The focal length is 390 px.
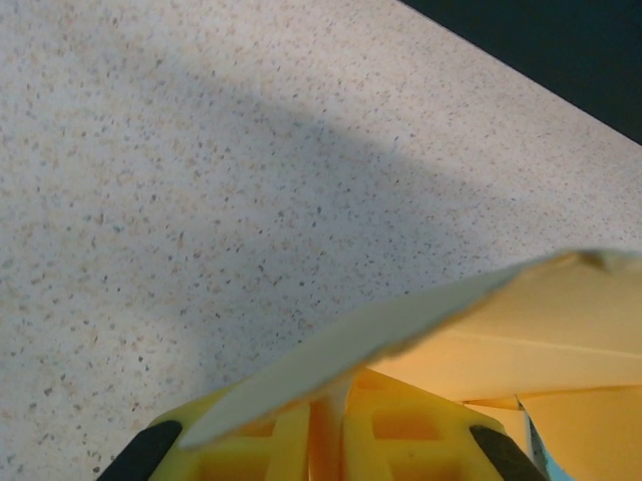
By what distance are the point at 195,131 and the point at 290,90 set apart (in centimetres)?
8.3

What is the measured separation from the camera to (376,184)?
0.928ft

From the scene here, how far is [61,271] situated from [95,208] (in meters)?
0.035

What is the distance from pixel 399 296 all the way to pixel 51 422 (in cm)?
19.2

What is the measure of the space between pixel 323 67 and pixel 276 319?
0.667 ft

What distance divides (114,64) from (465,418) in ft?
0.861

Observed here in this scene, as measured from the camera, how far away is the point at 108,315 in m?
0.183

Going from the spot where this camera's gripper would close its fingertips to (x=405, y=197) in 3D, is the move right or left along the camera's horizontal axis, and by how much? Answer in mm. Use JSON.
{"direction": "right", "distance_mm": 62}

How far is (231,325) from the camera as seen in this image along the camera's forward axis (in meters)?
0.204

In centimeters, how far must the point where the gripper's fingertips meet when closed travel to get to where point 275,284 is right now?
13.3

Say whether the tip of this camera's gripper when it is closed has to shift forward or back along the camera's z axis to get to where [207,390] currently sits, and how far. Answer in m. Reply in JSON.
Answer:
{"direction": "forward", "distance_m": 0.095}

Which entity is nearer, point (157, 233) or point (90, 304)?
point (90, 304)

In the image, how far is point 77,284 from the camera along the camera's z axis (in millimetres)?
182

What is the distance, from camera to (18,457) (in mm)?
152

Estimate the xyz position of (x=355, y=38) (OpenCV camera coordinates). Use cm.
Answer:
(3.0, -17.5, 33.8)

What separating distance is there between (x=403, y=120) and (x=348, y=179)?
0.089 metres

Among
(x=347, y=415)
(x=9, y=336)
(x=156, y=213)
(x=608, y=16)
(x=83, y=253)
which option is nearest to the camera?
(x=347, y=415)

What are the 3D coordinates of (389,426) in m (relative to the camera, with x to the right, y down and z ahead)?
(0.013, 0.034, 0.071)

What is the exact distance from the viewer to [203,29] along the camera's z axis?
271 millimetres

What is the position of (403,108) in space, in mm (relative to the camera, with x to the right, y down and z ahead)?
(70, -111, 328)

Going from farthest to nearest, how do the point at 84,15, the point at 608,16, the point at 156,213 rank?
the point at 608,16
the point at 84,15
the point at 156,213

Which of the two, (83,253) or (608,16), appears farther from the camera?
(608,16)

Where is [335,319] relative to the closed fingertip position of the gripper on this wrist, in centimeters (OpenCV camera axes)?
(0.7, 1.2, 13.7)

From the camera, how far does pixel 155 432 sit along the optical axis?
0.201 feet

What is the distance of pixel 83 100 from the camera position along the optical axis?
0.710 feet

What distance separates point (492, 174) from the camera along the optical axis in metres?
0.344

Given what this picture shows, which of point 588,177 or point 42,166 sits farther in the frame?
point 588,177
